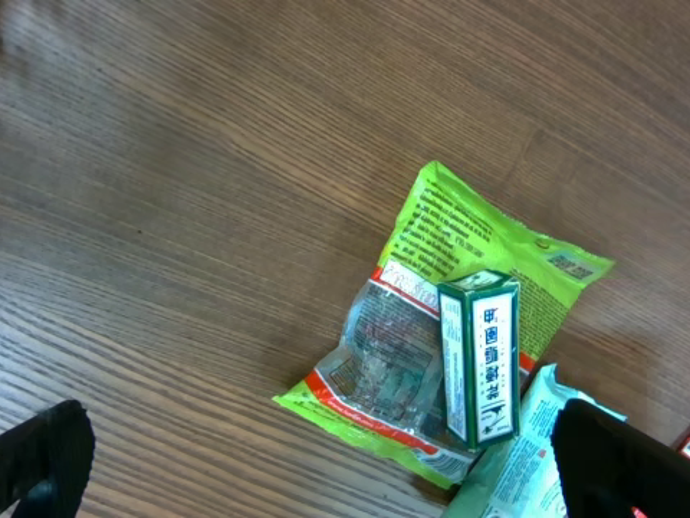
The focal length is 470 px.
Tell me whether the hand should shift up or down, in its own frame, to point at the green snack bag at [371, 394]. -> The gripper should go down.
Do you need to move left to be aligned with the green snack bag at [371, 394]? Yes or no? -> No.
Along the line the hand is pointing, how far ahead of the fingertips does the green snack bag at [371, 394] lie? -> Around 0.123 m to go.
